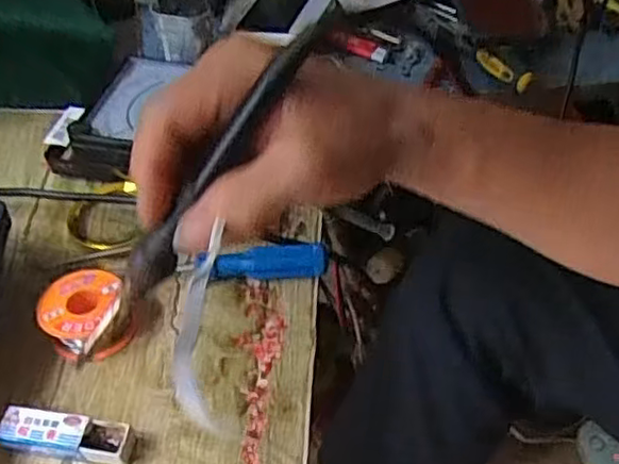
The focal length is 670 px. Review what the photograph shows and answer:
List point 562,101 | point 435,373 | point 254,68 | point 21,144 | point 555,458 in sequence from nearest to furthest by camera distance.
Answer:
point 254,68, point 435,373, point 21,144, point 562,101, point 555,458

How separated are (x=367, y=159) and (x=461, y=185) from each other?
0.079m

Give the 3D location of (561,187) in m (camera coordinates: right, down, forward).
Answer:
(0.137, -0.024, 0.354)

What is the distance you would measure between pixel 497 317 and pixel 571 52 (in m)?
0.378

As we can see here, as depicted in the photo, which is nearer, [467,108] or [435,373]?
[467,108]

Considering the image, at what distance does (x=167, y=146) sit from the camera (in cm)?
29.0

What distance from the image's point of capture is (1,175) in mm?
576

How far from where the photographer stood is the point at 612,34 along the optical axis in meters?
0.740

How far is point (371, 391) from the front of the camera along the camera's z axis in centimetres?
55.9

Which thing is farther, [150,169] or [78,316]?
[78,316]

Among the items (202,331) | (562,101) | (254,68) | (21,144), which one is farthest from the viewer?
(562,101)

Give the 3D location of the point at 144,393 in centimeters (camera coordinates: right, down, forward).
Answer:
(-10.2, 10.1, 42.5)

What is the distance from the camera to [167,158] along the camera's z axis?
0.957 feet

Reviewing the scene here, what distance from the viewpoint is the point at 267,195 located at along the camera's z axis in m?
0.290

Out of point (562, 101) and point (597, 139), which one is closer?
point (597, 139)

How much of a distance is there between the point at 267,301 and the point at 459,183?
0.589 feet

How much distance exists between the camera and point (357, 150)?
29.7cm

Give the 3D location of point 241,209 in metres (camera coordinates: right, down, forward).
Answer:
(-0.028, -0.009, 0.291)

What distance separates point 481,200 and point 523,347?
0.149 meters

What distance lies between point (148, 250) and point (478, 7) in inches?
23.89

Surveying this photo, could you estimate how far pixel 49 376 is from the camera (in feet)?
1.420

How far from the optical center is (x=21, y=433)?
1.277 ft

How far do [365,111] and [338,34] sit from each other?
0.427 metres
